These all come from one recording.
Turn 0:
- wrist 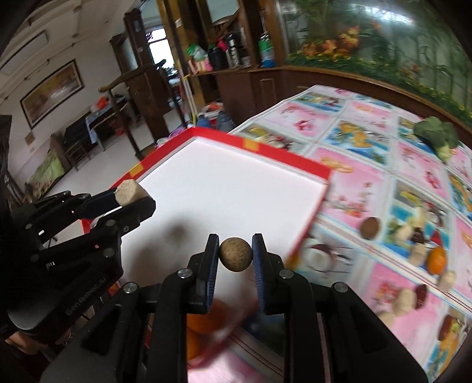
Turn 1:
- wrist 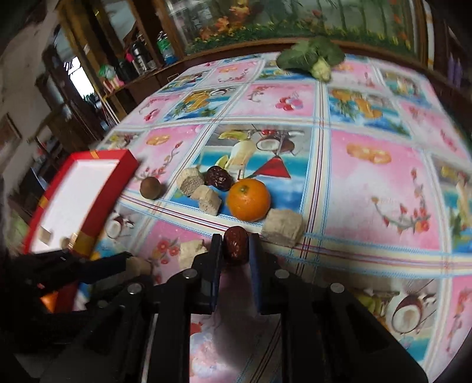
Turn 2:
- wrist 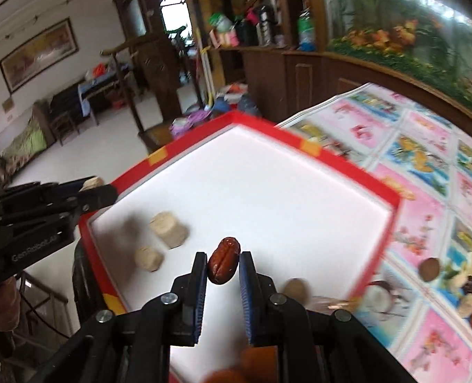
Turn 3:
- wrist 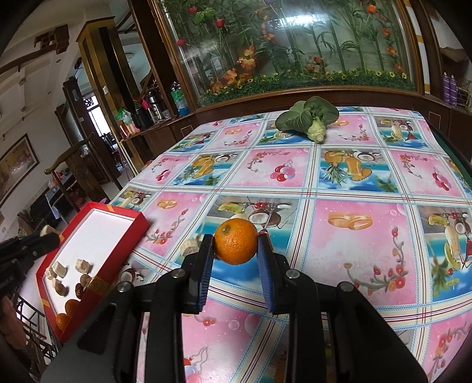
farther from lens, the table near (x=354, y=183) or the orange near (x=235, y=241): the table
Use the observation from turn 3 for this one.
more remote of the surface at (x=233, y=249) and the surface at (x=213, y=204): the surface at (x=213, y=204)
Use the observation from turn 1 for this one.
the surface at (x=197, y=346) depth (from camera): 9 cm
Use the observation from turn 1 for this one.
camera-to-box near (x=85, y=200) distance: 22 cm
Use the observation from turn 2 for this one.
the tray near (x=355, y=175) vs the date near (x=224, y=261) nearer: the date
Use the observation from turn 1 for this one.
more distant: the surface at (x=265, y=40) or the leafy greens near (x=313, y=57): the surface at (x=265, y=40)
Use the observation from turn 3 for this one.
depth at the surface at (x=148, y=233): 27 cm
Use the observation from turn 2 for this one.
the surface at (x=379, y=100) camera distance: 41 cm
